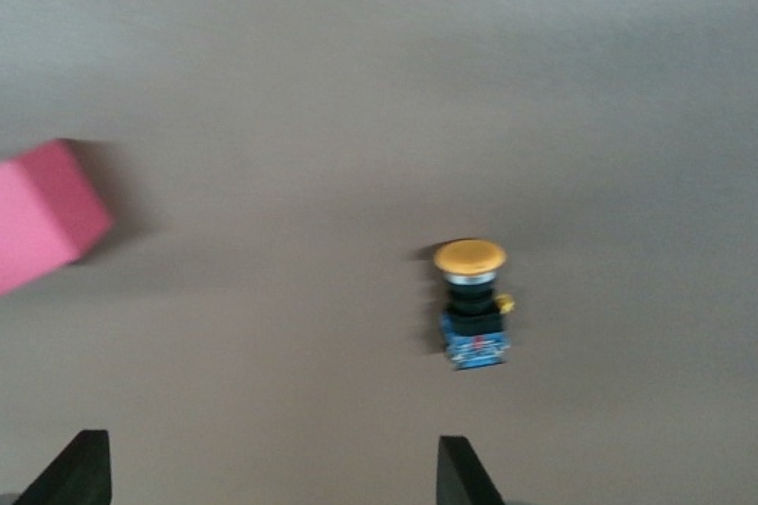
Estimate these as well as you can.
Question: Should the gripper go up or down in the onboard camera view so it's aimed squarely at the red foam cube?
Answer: It's up.

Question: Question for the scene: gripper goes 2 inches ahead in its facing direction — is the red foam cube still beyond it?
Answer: Yes.

